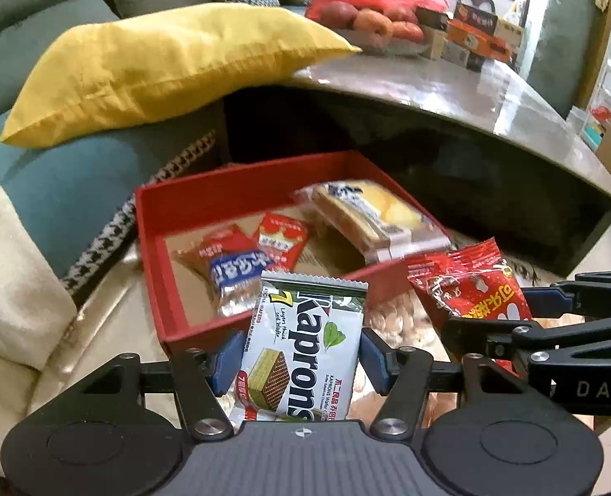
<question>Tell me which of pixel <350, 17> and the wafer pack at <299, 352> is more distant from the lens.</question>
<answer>pixel <350, 17></answer>
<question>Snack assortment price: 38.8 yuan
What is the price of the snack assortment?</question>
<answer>38.8 yuan</answer>
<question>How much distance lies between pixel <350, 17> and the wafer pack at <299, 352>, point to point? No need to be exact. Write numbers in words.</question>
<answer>sixty-one centimetres</answer>
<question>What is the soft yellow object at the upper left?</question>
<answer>A pillow or cushion</answer>
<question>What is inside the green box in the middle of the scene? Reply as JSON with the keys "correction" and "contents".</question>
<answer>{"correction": "the box is red, not green", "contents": "packaged snacks"}</answer>
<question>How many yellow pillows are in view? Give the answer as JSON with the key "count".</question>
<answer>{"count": 1}</answer>
